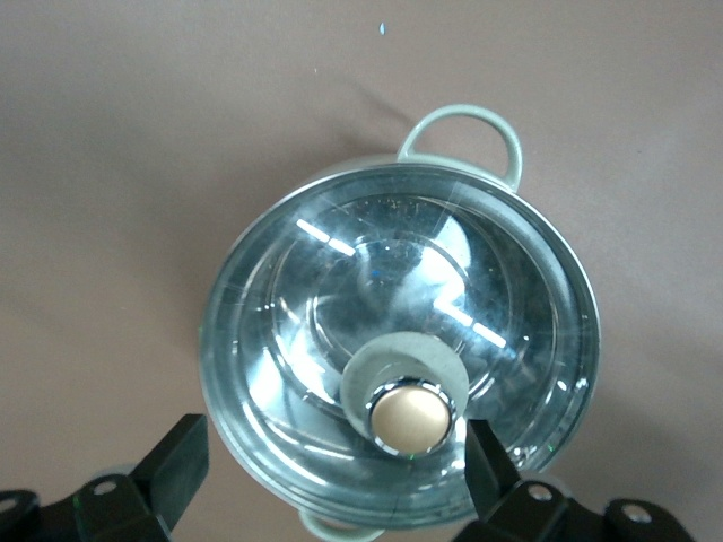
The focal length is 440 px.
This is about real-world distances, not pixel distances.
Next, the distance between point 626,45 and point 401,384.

0.330 meters.

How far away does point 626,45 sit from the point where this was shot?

0.342 meters.

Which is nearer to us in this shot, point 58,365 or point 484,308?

Point 484,308.

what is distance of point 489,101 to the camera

0.352 meters.

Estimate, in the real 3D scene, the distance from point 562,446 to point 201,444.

0.224 meters.

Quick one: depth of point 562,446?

0.272 meters.

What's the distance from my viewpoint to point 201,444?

0.145 meters.

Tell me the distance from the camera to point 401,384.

0.203 meters.

